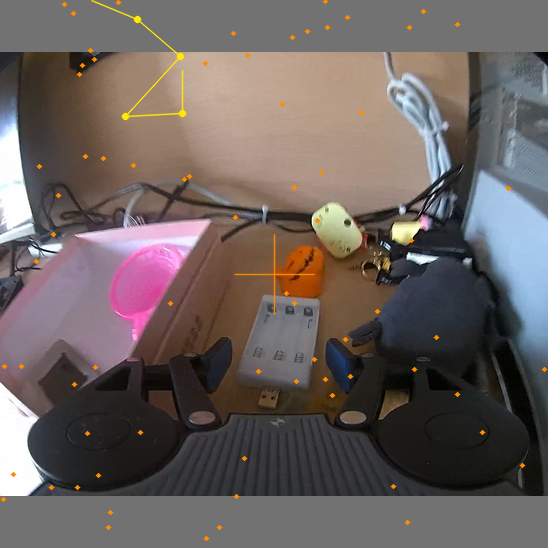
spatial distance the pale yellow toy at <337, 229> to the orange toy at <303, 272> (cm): 6.8
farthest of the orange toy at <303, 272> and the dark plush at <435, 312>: orange toy
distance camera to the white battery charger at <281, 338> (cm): 17.4
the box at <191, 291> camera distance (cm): 16.9
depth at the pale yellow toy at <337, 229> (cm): 25.4
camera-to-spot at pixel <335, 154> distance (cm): 25.9
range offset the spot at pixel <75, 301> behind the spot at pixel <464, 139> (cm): 3.8
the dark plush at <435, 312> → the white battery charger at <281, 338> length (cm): 10.2
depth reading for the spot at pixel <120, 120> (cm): 25.5
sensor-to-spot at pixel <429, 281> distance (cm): 13.1
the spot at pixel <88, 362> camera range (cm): 17.5
